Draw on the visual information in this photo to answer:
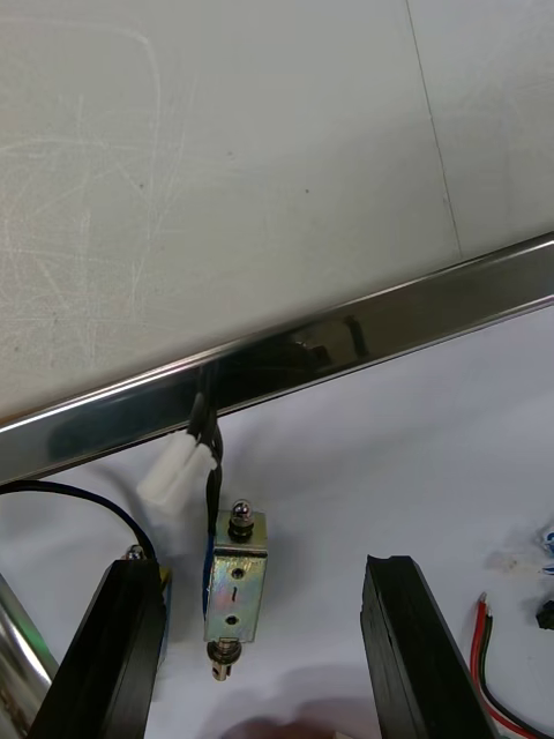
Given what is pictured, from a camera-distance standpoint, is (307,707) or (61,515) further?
(307,707)

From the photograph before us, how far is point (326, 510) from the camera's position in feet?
0.405

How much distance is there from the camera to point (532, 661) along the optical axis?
144 millimetres

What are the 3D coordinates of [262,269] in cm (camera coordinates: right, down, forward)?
(-0.1, -2.1, 10.7)

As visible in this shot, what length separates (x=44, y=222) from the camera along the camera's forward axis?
3.99 inches

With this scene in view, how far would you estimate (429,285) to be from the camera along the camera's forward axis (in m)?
0.110

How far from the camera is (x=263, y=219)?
105mm

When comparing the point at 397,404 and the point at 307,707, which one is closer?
the point at 397,404

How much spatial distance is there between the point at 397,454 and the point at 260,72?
97mm

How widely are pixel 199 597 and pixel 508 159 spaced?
13.9cm

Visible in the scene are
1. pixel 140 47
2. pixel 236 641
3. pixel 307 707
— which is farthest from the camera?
pixel 307 707

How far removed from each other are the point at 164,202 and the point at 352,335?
54 millimetres

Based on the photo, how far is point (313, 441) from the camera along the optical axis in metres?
0.118

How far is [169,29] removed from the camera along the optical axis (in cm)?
9.3

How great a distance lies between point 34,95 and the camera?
9.5 cm

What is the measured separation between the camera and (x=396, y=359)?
11.4 centimetres

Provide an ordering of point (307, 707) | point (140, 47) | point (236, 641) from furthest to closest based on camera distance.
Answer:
point (307, 707) > point (236, 641) > point (140, 47)

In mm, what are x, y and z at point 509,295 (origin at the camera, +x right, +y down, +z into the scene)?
(60, -16, 112)

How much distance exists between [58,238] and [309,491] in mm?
88

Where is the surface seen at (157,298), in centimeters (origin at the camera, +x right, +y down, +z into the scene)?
(-2.6, -1.4, 10.7)

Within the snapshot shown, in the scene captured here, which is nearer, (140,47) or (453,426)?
(140,47)

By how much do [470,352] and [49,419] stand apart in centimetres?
10.7
